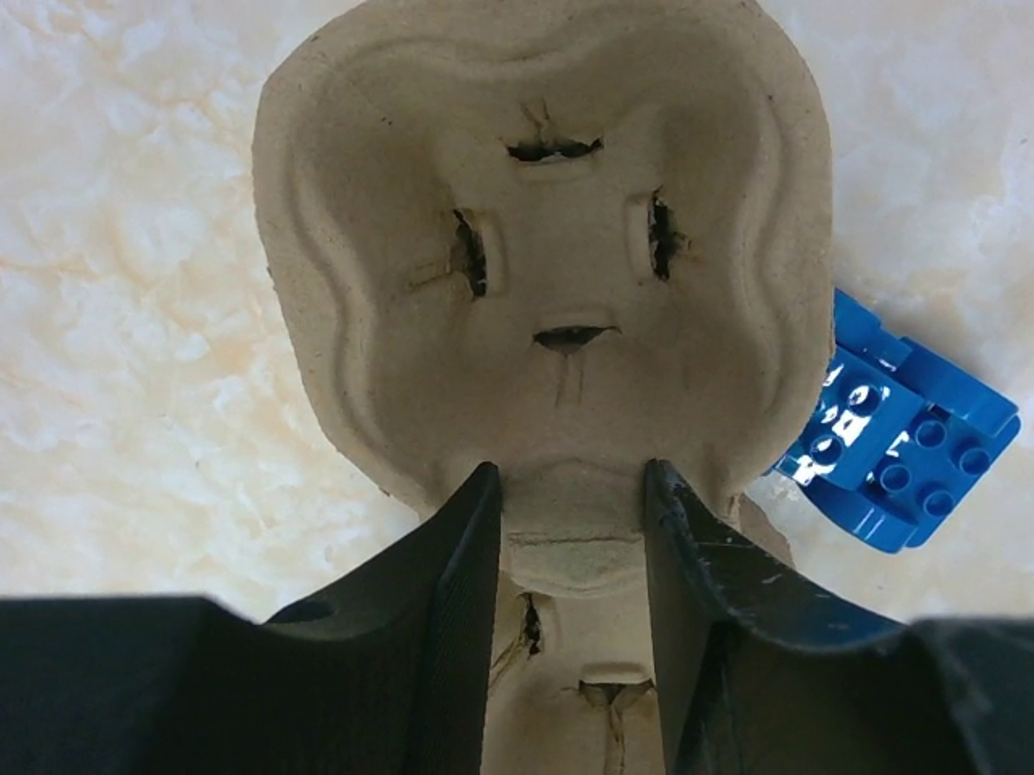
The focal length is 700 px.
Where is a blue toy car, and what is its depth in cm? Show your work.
Position in the image: (908, 431)
Edges: (827, 516), (933, 352)
Size in pixels = sqrt((933 - 827)^2 + (516 - 352)^2) = 195 px
True size ≈ 5.4 cm
Depth = focal length * true size / size in pixels = 700 * 5.4 / 195 = 19.4 cm
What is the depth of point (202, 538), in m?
0.248
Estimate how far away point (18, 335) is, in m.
0.229
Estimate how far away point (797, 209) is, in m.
0.125
